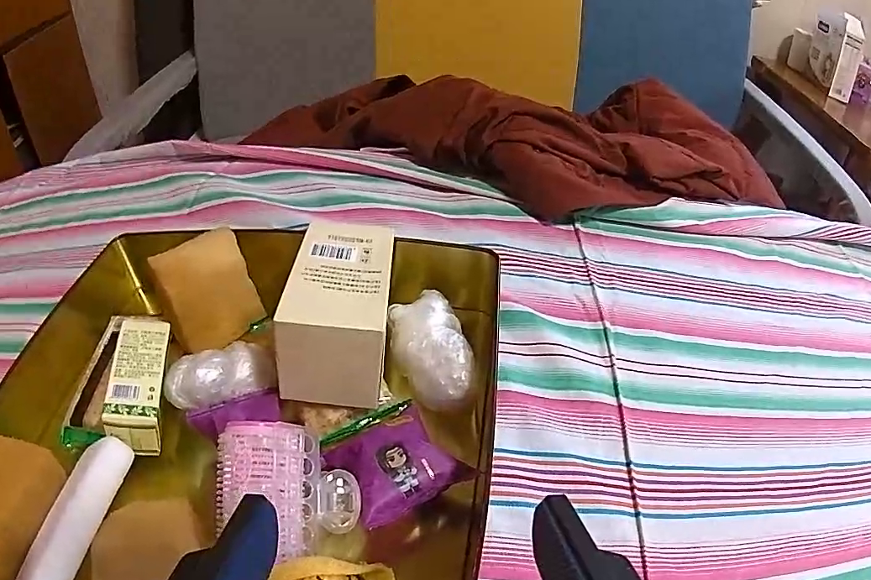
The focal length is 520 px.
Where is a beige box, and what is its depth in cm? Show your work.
Pixel: (333, 303)
Opposite edges: (276, 310), (386, 318)
Size in the image = sqrt((386 - 276)**2 + (318 - 310)**2) = 110 px
Actual size ~ 5.0 cm
Depth = focal length * actual size / size in the image = 520 * 5.0 / 110 = 23.6 cm
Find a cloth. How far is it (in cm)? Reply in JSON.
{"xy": [646, 148], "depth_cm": 43.0}
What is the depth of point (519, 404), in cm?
28.0
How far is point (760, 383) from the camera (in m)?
0.297
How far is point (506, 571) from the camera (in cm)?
21.9
